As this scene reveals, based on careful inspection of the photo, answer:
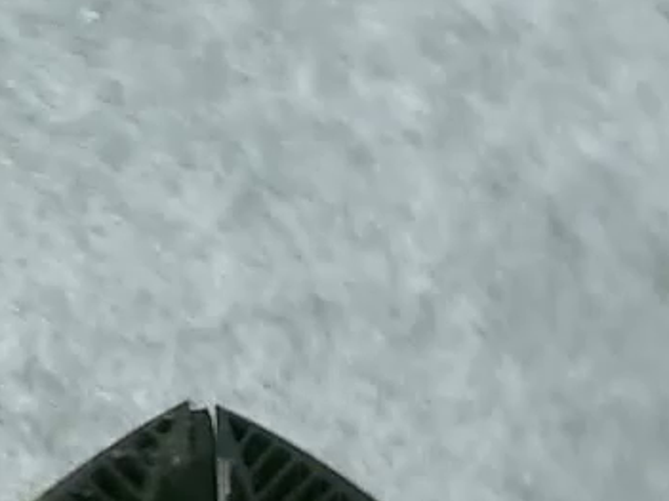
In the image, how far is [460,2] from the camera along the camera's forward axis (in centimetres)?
22.3

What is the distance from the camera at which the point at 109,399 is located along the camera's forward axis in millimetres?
238

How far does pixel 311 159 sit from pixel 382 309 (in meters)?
0.046

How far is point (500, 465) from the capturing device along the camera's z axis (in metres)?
0.259

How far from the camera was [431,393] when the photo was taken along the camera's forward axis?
250 millimetres

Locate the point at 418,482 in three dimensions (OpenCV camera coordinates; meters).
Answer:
(0.025, 0.070, 0.258)

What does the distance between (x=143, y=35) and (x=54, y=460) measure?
0.396 feet

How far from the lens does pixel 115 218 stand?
0.225 metres

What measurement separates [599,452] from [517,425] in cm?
2.8

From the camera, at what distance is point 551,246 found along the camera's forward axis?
24.2 cm

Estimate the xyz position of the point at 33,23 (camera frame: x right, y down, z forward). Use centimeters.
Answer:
(-7.3, -5.5, 21.0)

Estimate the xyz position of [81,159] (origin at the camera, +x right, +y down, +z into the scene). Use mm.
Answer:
(-65, -23, 220)

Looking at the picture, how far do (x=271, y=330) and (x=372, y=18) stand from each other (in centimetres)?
8.6

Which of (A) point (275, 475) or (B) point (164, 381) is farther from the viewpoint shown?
(B) point (164, 381)

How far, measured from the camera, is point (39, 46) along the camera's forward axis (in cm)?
21.2

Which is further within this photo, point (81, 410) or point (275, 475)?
point (81, 410)

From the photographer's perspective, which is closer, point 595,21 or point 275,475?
point 275,475

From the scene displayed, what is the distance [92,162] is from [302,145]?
54 mm

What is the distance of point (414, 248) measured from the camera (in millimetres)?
237

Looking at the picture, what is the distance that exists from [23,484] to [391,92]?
15.1 cm

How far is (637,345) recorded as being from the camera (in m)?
0.254
